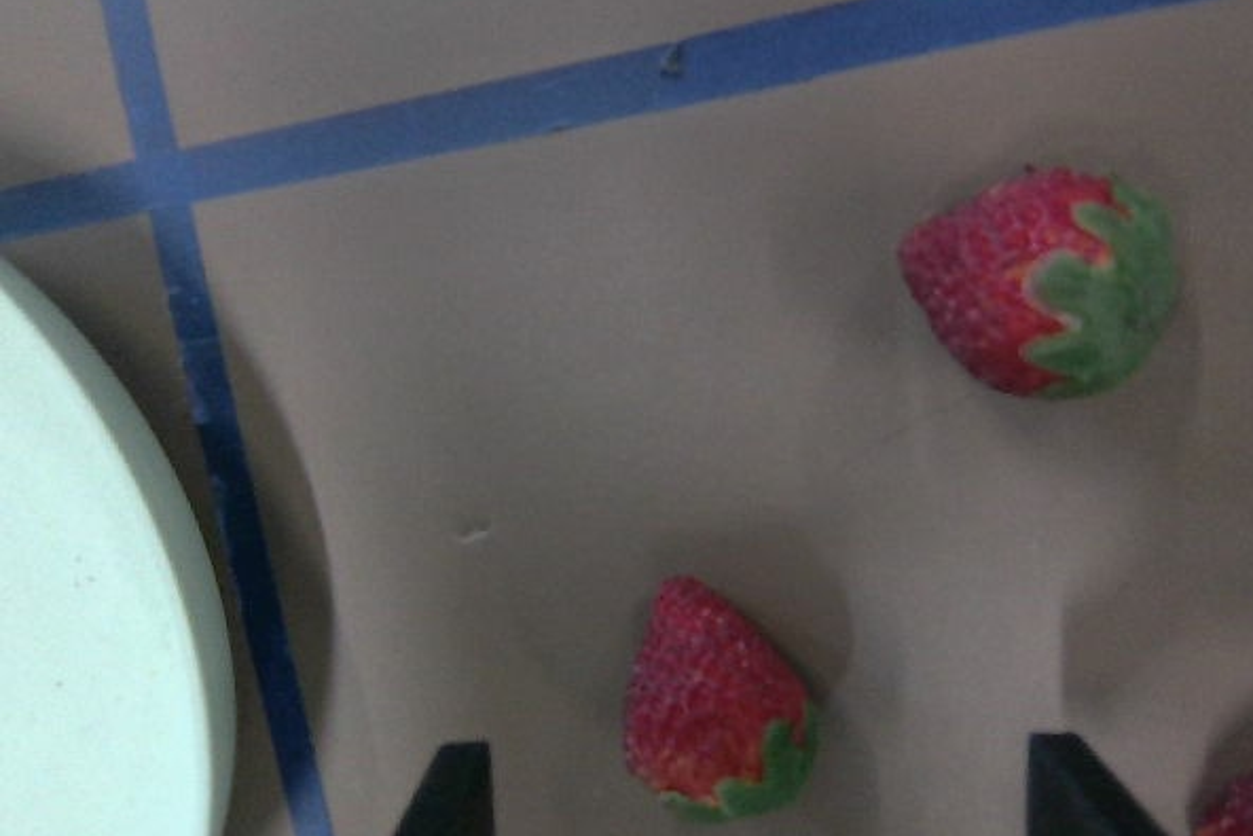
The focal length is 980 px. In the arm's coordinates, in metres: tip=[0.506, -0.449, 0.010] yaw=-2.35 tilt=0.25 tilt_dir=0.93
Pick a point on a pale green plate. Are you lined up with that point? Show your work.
Pale green plate: at (115, 655)
Where the gripper would land: (754, 770)
Gap right in the image ≈ -0.132 m
Gap up in the image ≈ 0.007 m
Image right, in the arm's axes = (cos(yaw), sin(yaw)) = (cos(-2.35), sin(-2.35)) = (-0.703, -0.711)
Image up, in the arm's axes = (-sin(yaw), cos(yaw)) = (0.711, -0.703)
Move = gap right × image right + gap up × image up = -0.132 × (-0.703, -0.711) + 0.007 × (0.711, -0.703) = (0.098, 0.089) m
Goal = tip + move = (0.506, -0.449) + (0.098, 0.089) = (0.604, -0.360) m
Distance to move = √(0.098² + 0.089²) = 0.132 m
Lined up (within 0.02 m)? 0.132 ≥ 0.02, so no
